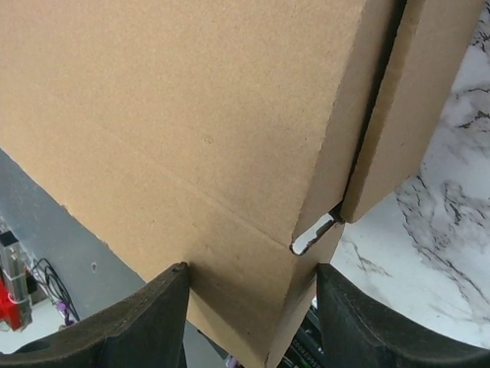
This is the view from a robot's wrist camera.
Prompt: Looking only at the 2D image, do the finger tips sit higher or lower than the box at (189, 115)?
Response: lower

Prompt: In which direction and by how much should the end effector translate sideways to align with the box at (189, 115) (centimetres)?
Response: left: 1.8

